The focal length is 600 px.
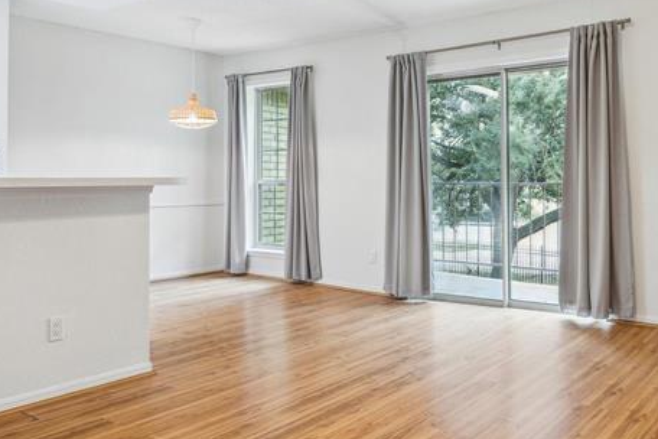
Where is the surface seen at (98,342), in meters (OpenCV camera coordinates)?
(-1.26, 0.67, 3.55)

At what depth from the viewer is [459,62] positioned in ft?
17.8

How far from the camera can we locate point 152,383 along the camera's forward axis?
355 cm

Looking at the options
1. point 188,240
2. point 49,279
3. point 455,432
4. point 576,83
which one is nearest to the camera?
point 455,432

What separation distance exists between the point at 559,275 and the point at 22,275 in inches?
153

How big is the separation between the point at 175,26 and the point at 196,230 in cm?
248

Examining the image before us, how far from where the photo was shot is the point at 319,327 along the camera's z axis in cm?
480

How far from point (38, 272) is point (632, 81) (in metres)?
4.26

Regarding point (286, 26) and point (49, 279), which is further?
point (286, 26)

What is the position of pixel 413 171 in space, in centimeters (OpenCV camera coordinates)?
(84, -48, 568)

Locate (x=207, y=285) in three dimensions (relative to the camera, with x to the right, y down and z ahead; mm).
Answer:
(-1290, 689, 6799)

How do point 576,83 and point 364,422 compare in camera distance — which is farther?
point 576,83

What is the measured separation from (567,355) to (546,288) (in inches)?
57.1

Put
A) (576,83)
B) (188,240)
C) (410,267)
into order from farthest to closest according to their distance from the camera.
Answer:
(188,240)
(410,267)
(576,83)

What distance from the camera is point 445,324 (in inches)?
188

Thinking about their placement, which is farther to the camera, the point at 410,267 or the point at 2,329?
the point at 410,267

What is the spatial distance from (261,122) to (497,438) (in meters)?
5.54

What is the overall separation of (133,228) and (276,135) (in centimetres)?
398

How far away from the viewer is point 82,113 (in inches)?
254

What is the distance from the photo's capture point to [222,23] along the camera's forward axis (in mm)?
6023

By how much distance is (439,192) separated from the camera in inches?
228

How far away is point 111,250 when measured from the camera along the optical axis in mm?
3568

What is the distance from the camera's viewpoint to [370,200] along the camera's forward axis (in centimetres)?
622
